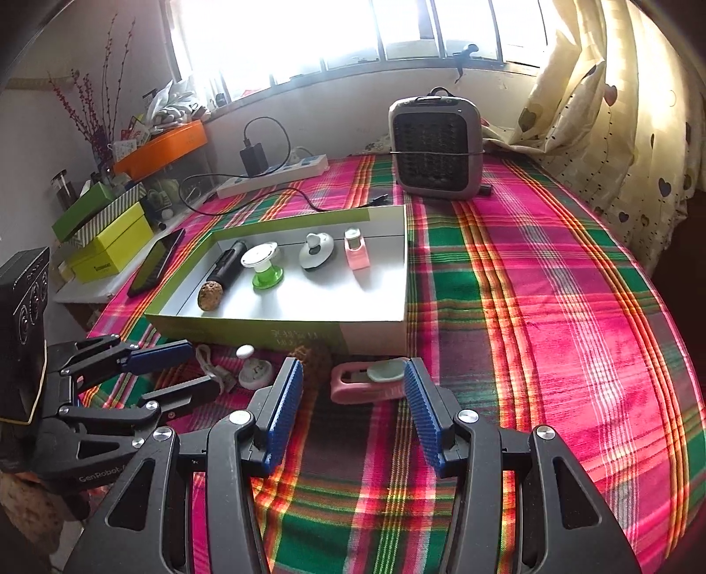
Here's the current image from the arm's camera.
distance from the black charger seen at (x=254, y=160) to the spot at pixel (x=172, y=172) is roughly 10 inches
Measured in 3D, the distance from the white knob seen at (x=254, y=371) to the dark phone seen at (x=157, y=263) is 13 inches.
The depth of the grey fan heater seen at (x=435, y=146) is 11 inches.
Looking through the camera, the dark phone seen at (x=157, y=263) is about 14 inches away.
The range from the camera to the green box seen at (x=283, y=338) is 7 inches.
